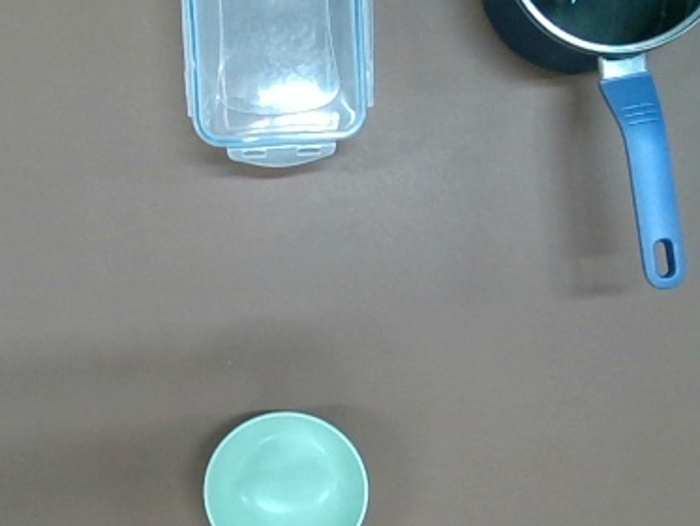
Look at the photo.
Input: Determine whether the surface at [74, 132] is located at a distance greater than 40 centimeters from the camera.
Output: Yes
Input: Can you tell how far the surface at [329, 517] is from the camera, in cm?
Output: 60.7
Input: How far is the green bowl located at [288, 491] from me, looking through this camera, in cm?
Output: 62.0
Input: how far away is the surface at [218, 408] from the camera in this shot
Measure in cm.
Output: 61.9
